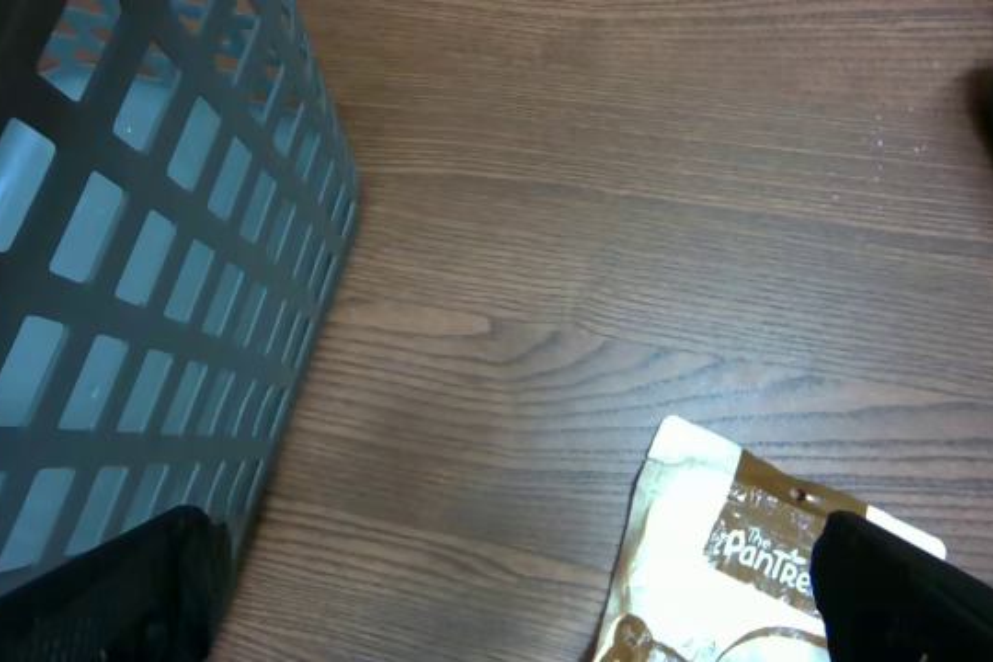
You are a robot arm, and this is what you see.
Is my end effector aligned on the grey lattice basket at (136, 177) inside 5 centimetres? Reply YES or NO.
NO.
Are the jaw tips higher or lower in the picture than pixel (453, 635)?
Higher.
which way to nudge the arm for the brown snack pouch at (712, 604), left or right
Right.
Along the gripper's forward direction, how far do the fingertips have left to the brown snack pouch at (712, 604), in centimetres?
14.1 centimetres.
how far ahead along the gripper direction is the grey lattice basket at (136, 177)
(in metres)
0.094 metres.
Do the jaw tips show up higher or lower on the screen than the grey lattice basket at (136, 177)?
Lower.
